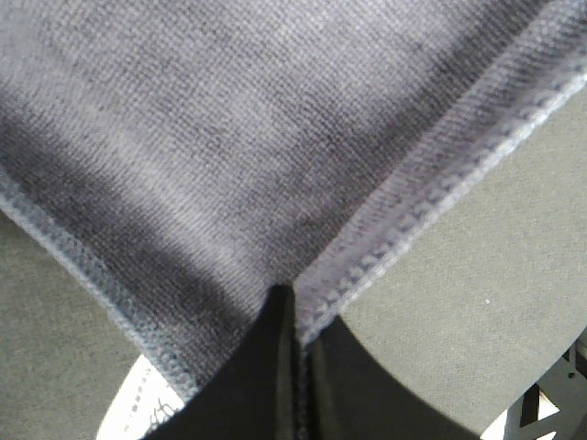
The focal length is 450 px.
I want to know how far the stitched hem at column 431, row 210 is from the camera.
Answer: 10 cm
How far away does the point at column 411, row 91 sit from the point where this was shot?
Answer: 12 cm
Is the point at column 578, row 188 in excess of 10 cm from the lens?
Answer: yes
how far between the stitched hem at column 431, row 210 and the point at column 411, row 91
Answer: 4 cm
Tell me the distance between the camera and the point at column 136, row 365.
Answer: 17 cm
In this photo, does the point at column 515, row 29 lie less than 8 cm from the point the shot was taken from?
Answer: no
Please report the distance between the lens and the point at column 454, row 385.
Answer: 22 cm
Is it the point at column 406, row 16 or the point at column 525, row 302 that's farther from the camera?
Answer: the point at column 525, row 302
